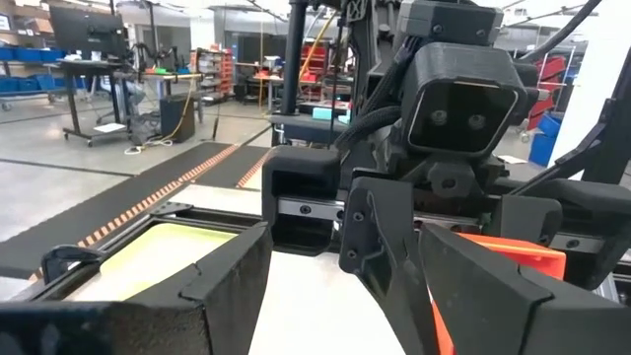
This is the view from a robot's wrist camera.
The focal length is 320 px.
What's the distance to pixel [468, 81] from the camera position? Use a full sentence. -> Seen from the camera, pixel [468, 81] lies at a depth of 13.7 centimeters.
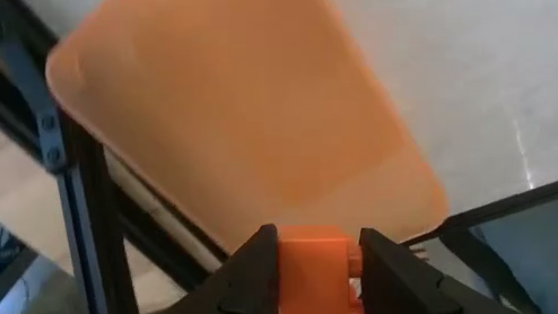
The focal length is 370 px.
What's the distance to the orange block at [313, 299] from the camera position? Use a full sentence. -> Seen from the camera, the orange block at [313, 299] lies at a depth of 9.2 centimeters.
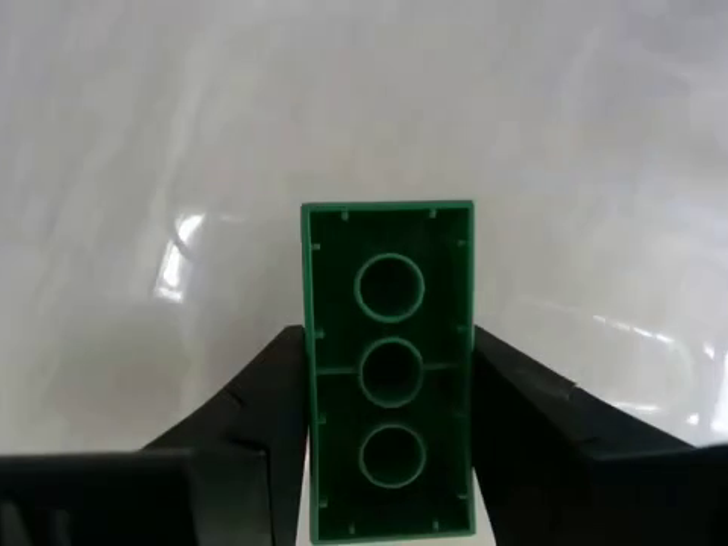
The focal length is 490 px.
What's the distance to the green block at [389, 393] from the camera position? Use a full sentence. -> Seen from the camera, the green block at [389, 393] lies at a depth of 8.9 centimeters.
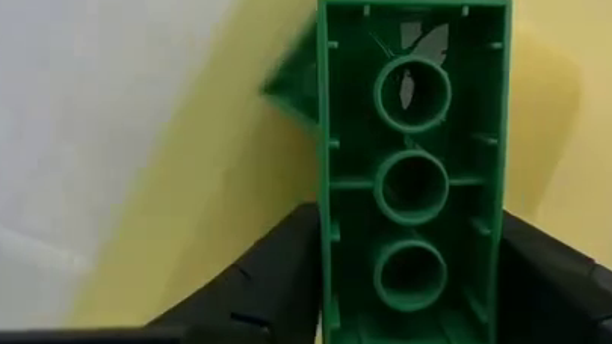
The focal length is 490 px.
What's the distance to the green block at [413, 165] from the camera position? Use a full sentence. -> Seen from the camera, the green block at [413, 165] lies at a depth of 9.0 centimeters.
